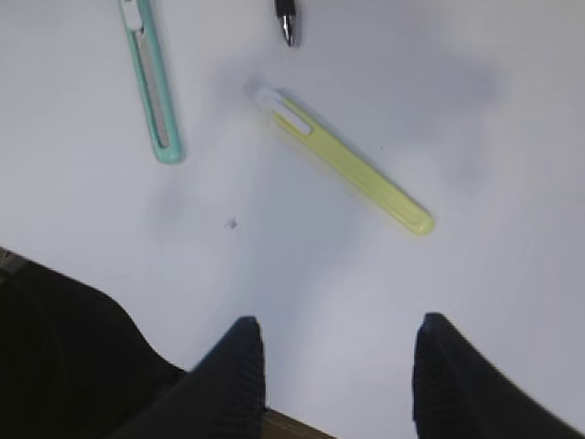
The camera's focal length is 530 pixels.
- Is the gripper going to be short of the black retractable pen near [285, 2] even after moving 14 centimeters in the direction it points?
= yep
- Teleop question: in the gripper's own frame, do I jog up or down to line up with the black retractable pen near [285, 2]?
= up
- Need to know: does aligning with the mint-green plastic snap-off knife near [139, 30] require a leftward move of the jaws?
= yep
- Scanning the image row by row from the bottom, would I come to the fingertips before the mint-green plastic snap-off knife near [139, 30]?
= yep
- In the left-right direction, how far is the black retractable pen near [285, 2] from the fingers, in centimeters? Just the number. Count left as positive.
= 2.4
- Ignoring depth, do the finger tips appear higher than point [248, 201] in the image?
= nope
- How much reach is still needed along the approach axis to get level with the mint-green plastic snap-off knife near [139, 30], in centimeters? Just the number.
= 22.7
